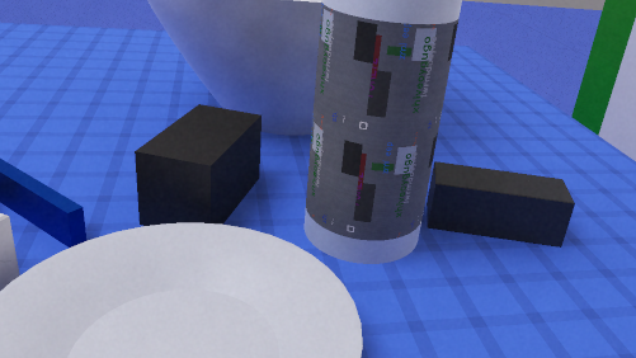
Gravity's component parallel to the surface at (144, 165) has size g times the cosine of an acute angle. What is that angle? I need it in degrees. 0°
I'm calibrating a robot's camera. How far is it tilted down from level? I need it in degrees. 28°
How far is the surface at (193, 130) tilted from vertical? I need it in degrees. 90°
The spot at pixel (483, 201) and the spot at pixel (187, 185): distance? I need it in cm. 16.6 centimetres
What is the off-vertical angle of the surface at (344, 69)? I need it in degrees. 0°
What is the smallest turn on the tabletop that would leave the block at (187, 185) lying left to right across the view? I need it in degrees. 76°
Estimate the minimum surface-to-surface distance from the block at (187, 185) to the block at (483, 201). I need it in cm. 11.1 centimetres
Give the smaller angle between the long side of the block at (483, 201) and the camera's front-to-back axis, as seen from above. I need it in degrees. 83°
